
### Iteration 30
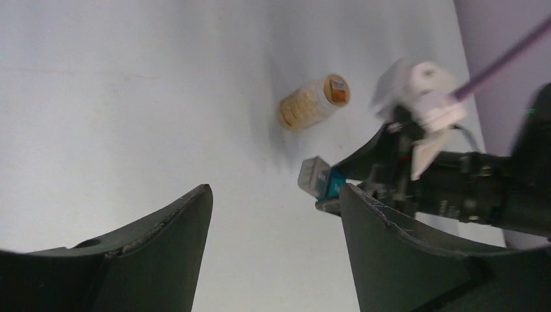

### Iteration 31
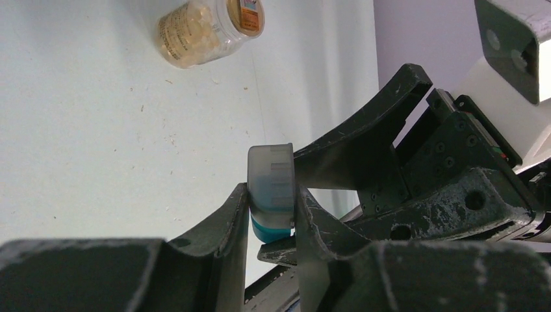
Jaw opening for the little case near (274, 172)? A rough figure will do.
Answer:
2 centimetres
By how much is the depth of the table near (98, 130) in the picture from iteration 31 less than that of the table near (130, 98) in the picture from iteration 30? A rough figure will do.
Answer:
7 centimetres
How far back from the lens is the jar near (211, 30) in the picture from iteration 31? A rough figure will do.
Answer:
21 centimetres
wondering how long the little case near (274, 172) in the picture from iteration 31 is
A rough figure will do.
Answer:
5 centimetres
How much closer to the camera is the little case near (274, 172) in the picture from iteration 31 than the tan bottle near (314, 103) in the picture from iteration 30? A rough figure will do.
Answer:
18 centimetres
